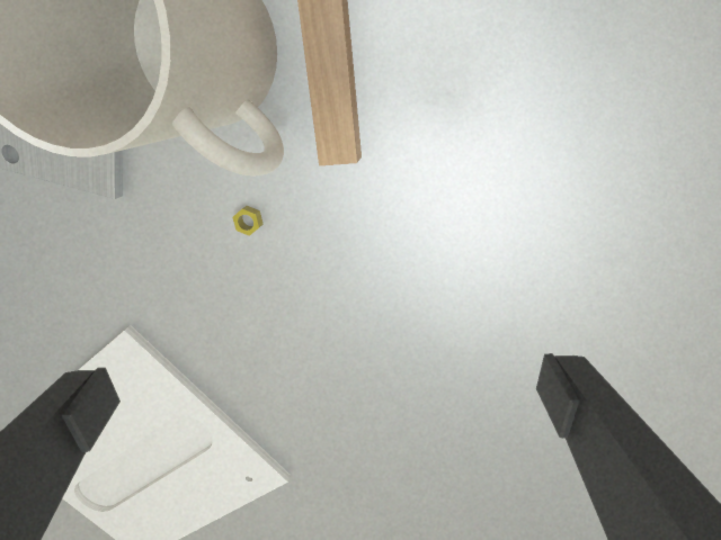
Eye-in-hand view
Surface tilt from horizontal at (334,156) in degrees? 0°
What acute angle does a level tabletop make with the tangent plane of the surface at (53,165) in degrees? 0°
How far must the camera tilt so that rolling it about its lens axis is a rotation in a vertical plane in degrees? 65°
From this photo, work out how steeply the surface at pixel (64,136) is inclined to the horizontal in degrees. 90°
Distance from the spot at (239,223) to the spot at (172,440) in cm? 22.0 cm
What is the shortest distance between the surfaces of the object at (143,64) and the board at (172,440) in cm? 16.7 cm
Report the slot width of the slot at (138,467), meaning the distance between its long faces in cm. 4.1 cm
